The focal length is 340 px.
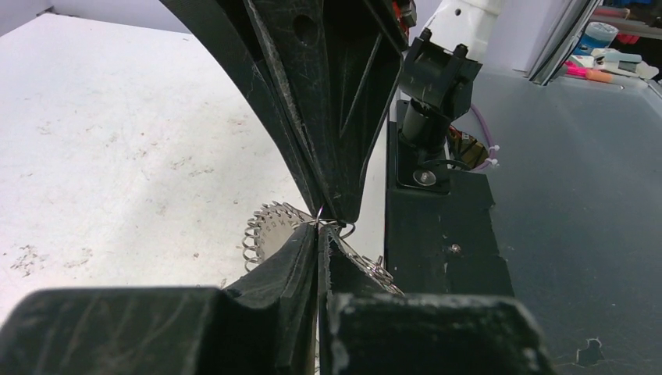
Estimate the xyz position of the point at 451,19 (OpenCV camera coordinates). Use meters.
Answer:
(0.133, -0.186, 0.364)

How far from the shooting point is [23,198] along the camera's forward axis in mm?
373

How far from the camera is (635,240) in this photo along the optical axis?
416 mm

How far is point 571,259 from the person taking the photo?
1.266 ft

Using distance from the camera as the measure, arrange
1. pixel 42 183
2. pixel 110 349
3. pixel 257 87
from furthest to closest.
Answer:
1. pixel 42 183
2. pixel 257 87
3. pixel 110 349

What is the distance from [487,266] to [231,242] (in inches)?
11.01

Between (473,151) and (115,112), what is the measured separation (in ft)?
1.74

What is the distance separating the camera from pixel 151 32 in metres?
0.66

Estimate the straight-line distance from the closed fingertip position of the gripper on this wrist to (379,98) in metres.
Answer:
0.07

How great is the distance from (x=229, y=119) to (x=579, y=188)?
1.679 feet

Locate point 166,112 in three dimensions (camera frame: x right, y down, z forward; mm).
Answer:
(-241, -118, 498)

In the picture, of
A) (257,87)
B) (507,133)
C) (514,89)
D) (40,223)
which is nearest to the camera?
(257,87)

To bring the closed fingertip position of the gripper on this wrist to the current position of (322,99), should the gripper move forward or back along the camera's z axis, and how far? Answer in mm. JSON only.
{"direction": "back", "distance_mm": 30}

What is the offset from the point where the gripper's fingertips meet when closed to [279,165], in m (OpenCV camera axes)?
(-0.061, -0.052, 0.297)

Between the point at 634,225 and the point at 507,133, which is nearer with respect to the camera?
the point at 634,225

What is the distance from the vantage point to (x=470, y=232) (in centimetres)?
39.9

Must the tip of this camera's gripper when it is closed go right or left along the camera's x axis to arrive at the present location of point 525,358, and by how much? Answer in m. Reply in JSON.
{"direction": "right", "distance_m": 0.023}

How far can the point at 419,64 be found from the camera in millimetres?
389

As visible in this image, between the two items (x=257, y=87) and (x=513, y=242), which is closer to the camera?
(x=257, y=87)

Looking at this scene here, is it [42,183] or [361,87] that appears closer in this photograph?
[361,87]

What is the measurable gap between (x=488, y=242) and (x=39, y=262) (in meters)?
0.47

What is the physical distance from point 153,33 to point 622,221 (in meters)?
0.84

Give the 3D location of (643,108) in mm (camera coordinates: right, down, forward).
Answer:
(605, -161, 643)

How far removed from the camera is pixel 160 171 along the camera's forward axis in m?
0.42

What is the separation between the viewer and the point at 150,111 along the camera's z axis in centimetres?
49.7

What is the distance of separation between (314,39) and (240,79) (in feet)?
0.11

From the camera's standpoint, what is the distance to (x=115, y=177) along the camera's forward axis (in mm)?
405
